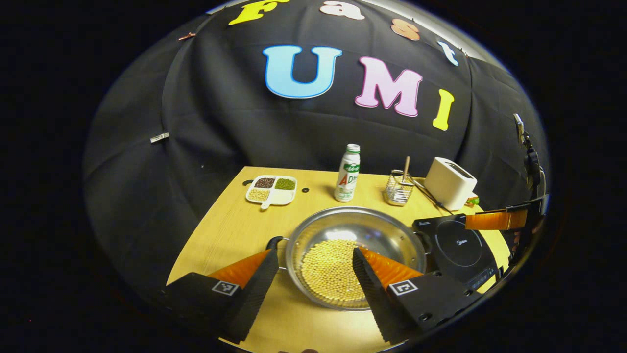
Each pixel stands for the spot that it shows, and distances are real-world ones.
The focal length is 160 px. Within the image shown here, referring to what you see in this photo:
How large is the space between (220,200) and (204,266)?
0.263 meters

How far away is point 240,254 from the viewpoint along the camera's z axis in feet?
0.950

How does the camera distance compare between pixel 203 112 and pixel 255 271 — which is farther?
pixel 203 112

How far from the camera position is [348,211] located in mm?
366

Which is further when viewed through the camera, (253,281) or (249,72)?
(249,72)

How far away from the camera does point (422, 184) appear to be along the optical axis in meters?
0.636

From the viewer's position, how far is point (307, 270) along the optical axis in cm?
27.3

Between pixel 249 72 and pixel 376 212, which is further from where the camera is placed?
pixel 249 72

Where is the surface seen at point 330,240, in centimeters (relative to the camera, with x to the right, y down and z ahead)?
(4.3, 17.0, 35.5)

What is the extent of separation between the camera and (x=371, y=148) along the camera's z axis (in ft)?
2.378

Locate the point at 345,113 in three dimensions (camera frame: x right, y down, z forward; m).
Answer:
(0.146, -0.338, 0.637)

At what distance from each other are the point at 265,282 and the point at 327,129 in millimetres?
679

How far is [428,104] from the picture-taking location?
1.958 ft

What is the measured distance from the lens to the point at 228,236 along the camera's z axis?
327 mm

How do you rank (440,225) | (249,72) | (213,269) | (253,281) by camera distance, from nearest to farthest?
(253,281)
(213,269)
(440,225)
(249,72)

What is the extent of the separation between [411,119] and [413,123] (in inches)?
1.03

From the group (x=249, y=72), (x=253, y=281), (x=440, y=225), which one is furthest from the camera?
(x=249, y=72)

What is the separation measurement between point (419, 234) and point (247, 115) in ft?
2.541

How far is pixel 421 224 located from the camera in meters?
0.337

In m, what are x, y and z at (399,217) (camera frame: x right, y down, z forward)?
(0.280, 0.141, 0.440)

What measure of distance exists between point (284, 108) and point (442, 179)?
2.440 ft

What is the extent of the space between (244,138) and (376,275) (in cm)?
69.9

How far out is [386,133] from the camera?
2.271ft
